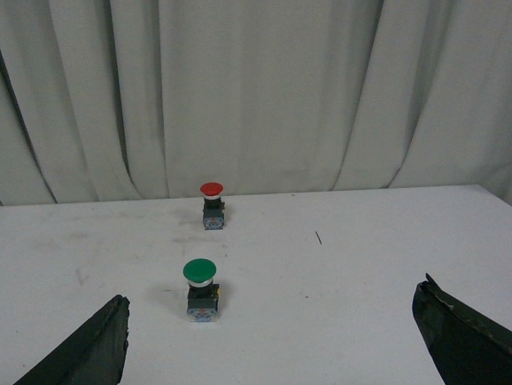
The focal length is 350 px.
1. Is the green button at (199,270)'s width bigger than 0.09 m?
No.
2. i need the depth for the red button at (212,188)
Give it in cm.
Approx. 58.1 cm.
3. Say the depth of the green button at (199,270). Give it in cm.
Approx. 40.4 cm.
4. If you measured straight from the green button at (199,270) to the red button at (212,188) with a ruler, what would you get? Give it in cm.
Approx. 20.7 cm.
